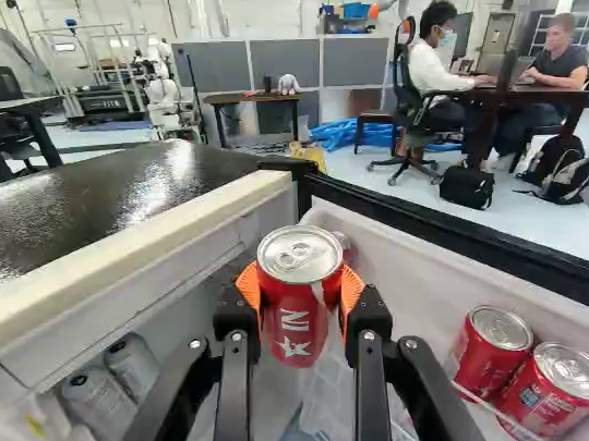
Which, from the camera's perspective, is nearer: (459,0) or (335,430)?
(335,430)

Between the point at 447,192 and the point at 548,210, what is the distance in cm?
74.0

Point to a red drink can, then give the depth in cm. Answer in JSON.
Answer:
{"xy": [297, 335], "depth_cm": 17.2}

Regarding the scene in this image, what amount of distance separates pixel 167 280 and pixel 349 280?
286 mm

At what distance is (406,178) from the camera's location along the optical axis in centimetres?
245.9

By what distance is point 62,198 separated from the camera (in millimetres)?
369

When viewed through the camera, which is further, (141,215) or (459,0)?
(459,0)

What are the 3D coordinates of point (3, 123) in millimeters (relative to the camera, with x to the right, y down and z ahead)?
(-1627, -543, 1470)

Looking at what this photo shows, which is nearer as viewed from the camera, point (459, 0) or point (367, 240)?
point (367, 240)

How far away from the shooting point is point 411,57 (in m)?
1.99

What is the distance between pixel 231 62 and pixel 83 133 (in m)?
3.27

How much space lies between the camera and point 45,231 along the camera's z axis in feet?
0.97

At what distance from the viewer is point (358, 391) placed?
98mm

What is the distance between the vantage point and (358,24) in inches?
139.18

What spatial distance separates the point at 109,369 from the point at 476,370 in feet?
1.68

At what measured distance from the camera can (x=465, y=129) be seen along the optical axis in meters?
2.19

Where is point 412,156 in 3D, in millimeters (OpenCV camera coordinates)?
(1202, -652, 2641)

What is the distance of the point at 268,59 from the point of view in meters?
3.21
